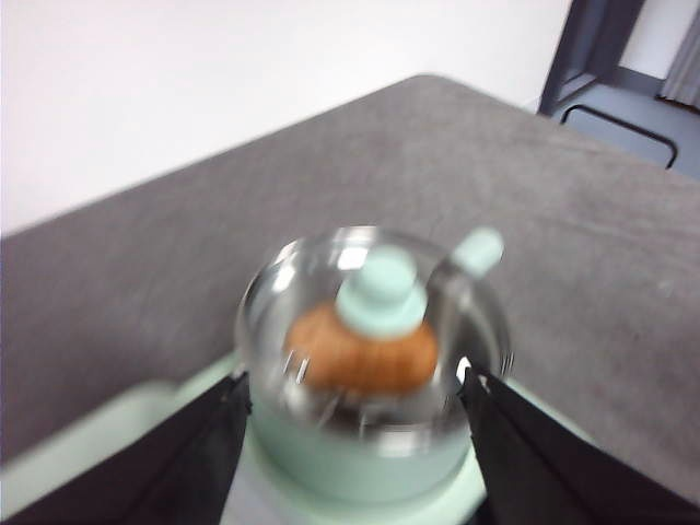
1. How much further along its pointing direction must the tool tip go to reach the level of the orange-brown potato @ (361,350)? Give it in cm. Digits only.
13.3
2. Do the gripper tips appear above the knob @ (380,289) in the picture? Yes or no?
No.
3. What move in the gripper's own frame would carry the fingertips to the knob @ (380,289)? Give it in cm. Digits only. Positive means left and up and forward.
(-1.0, -3.1, 13.0)
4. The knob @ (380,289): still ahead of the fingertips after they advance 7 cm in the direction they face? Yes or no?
Yes.
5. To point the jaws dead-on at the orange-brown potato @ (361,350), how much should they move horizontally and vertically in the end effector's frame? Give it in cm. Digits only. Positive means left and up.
(-0.1, -6.9)
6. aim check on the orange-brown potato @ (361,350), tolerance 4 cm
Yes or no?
No.
